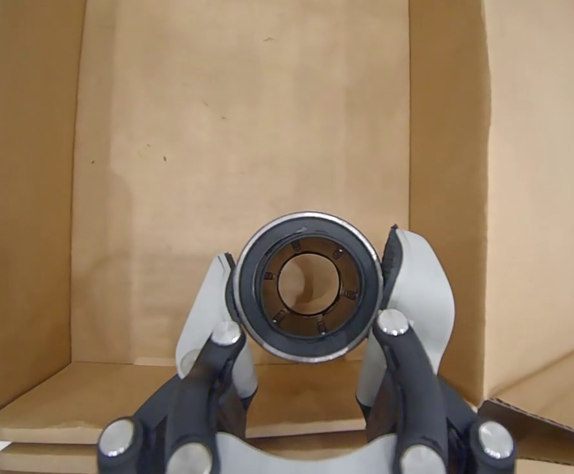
Figure out the depth difference between pixel (66, 237) and the closer bearing at (310, 343) 7.8 centimeters
Figure out the depth difference between pixel (203, 24) and the closer pixel (291, 404) 6.0 centimeters
Figure out the depth difference between pixel (152, 12) and the closer pixel (1, 106) 5.9 centimeters
Figure out the depth difference between pixel (203, 195) and the closer pixel (297, 434) 6.7 centimeters
For this image, is the cardboard box at (240, 120) less than 11 centimeters away from the camera? (yes/no) no
Distance, the bearing at (310, 343) to the cardboard box at (240, 120)? 14.5 centimeters
